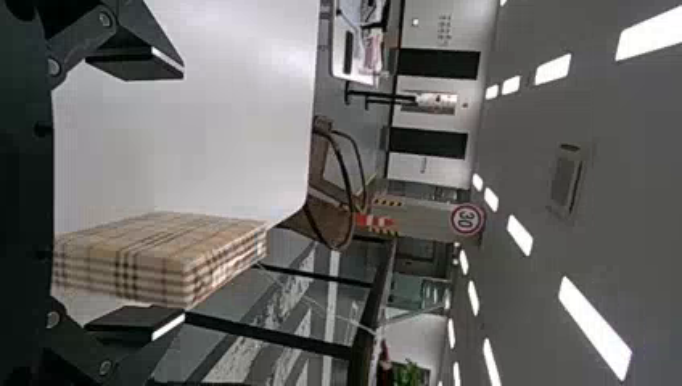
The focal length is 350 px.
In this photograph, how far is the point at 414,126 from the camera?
10.199 meters

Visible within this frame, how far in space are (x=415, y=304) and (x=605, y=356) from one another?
26.919 ft

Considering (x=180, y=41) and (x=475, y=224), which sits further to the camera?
(x=475, y=224)

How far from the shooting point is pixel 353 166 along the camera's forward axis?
645.1 centimetres

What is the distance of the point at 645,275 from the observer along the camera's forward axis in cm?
247.5

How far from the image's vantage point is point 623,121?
2991 millimetres

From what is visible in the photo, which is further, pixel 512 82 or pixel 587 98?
pixel 512 82

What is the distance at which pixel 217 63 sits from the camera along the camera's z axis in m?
0.399

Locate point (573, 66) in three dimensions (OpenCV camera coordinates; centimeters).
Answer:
(273.6, -150.6, 417.6)

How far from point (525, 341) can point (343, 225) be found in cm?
415.9

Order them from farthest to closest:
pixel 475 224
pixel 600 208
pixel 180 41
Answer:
pixel 475 224
pixel 600 208
pixel 180 41

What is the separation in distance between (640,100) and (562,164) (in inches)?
52.87

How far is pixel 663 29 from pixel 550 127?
2122mm

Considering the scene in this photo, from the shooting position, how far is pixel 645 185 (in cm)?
259.9

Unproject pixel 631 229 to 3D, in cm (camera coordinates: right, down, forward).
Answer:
(222.6, 29.6, 270.6)

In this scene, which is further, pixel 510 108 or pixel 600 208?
pixel 510 108

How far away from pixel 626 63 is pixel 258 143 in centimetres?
380.3

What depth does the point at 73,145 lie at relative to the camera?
243mm

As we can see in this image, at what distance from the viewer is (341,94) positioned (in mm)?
4919

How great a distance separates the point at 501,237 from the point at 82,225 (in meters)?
6.904

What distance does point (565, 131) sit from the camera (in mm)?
4176

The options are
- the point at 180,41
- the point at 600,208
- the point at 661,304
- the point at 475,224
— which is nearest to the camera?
the point at 180,41

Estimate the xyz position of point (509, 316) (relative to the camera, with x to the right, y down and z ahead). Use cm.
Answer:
(253.3, 194.4, 541.1)
